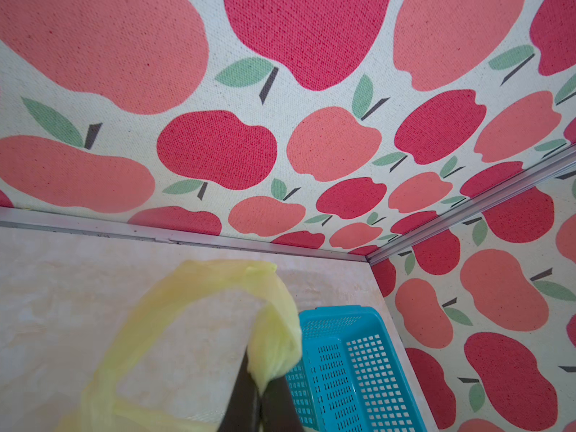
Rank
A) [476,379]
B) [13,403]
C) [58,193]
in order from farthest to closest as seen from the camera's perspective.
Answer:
[476,379], [58,193], [13,403]

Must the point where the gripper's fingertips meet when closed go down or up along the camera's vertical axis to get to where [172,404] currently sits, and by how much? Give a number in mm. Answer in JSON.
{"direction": "down", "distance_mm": 194}

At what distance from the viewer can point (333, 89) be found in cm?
33.5

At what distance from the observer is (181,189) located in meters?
0.391

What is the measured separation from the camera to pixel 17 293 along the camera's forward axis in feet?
0.867

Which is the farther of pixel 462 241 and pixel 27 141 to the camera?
pixel 462 241

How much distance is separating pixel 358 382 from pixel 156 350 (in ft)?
1.406

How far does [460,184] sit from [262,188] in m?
0.522

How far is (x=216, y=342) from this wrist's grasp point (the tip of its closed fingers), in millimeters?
360

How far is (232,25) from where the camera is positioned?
0.770 ft

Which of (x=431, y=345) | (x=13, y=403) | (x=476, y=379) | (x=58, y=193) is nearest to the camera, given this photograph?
(x=13, y=403)

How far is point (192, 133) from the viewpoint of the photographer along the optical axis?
0.315 m

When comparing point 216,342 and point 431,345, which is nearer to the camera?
point 216,342

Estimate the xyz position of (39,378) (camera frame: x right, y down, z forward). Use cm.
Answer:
(-28.3, 17.4, 24.7)

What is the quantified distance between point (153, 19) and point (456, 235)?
86.0 cm

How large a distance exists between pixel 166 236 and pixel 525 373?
0.857 metres

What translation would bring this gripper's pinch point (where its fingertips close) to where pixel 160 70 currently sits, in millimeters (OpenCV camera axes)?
(-125, -195, 148)

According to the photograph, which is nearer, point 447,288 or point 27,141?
point 27,141

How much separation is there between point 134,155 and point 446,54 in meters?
0.445

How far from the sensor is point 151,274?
0.380 meters

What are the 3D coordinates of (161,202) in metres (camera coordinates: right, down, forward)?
(-0.222, -0.022, 0.401)

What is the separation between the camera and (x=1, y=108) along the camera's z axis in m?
0.218

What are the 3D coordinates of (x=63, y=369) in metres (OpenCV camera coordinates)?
(-0.269, 0.173, 0.264)

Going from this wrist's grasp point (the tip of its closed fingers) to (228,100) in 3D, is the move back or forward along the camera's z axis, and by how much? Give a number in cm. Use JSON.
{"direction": "forward", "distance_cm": 20.1}

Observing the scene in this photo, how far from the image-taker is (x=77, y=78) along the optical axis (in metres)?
0.221

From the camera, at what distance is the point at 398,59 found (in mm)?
332

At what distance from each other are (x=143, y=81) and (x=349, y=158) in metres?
0.347
